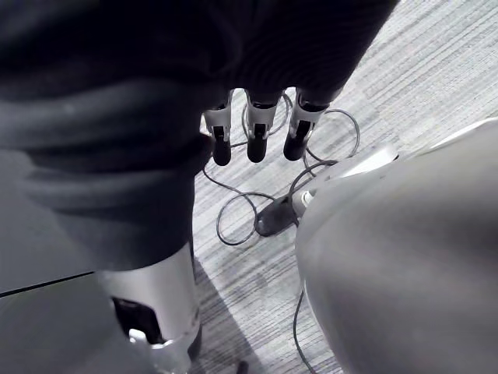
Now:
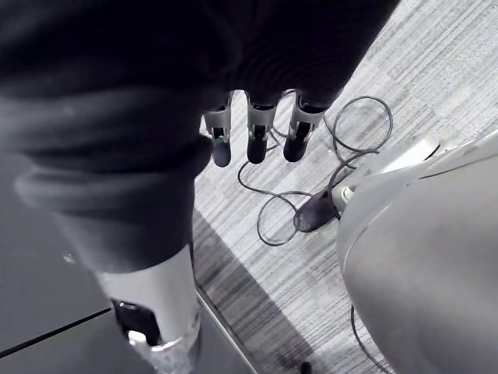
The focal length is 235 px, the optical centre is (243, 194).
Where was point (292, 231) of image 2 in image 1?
[251, 232]
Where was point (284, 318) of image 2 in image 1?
[230, 316]
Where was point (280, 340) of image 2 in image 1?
[222, 337]
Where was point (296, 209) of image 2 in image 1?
[257, 212]
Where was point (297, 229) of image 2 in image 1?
[255, 230]
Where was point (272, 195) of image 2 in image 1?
[237, 193]
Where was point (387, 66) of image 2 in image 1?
[364, 84]
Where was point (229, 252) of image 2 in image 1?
hidden
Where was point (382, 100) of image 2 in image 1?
[353, 117]
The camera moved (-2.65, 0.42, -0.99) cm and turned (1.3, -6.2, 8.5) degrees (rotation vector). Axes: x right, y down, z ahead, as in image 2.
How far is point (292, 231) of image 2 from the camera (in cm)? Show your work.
Same point in image 1: (251, 232)
Lens distortion: small
With the camera's turn undone = (251, 232) rotated by (-1.3, 6.2, -8.5) degrees = (283, 234)
Shift in x = 283 - 292 = -9 px, too small to triangulate
Estimated depth ≈ 56.5 cm
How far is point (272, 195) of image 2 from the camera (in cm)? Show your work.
Same point in image 1: (237, 193)
Lens distortion: small
With the camera's turn undone = (237, 193) rotated by (-1.3, 6.2, -8.5) degrees = (263, 197)
Shift in x = 263 - 272 = -9 px, too small to triangulate
Estimated depth ≈ 58.4 cm
